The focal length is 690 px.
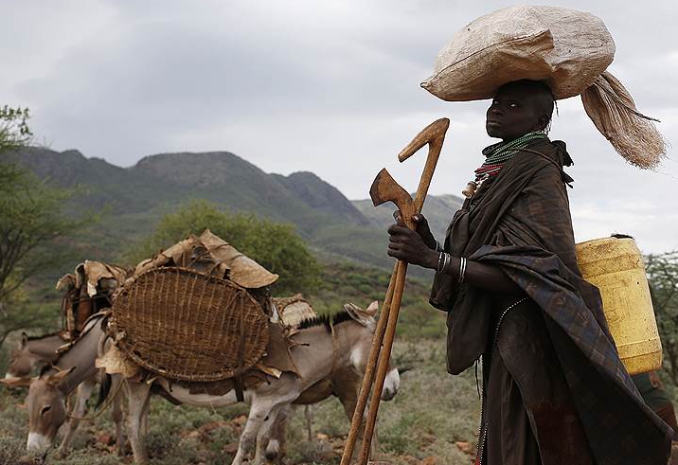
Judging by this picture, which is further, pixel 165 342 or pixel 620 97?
pixel 165 342

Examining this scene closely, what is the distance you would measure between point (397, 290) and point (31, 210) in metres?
13.5

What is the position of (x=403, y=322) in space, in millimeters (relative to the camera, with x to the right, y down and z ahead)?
(2403, 3335, 25645)

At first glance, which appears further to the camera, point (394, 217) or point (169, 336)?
point (169, 336)

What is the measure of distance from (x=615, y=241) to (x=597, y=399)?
0.67 meters

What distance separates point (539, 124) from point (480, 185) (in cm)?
36

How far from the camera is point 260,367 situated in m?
6.32

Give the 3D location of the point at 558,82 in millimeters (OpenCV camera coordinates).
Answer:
(916, -625, 2895)

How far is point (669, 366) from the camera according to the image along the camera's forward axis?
16.0 meters

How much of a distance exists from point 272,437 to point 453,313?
16.2ft

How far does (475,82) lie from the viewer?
2.88 meters

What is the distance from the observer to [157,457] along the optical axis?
7298 millimetres

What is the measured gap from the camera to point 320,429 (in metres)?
8.96

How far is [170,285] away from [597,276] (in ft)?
13.7

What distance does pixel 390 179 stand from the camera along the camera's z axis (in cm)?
291

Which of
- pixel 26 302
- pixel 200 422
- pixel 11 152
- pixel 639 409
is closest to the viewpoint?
pixel 639 409

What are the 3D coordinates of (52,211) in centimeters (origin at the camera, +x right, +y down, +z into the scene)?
(-646, -47, 1548)

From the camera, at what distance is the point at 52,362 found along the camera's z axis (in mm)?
7115

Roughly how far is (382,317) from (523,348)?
2.13 feet

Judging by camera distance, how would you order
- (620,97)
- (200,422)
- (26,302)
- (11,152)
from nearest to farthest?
(620,97) < (200,422) < (11,152) < (26,302)

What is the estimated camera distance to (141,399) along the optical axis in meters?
6.79

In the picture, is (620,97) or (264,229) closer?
(620,97)

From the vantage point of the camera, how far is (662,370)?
13924mm
